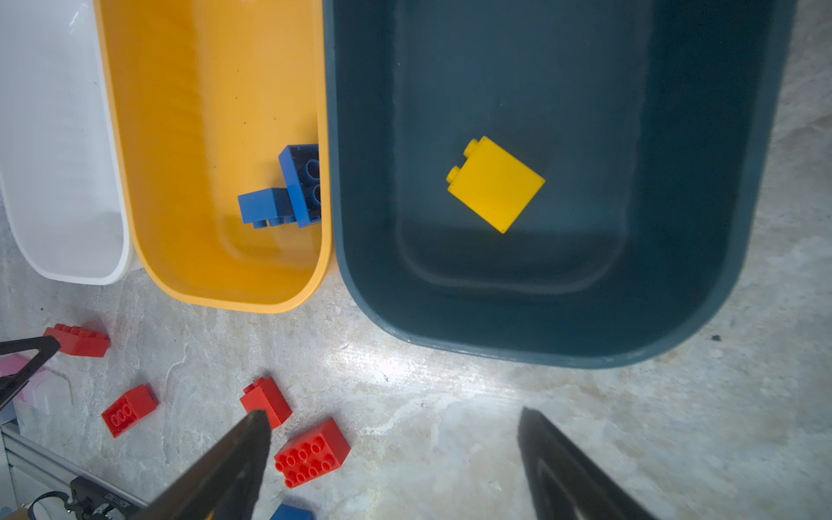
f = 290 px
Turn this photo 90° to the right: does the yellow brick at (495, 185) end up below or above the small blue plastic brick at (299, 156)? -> below
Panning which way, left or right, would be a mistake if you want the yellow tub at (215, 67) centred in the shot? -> right
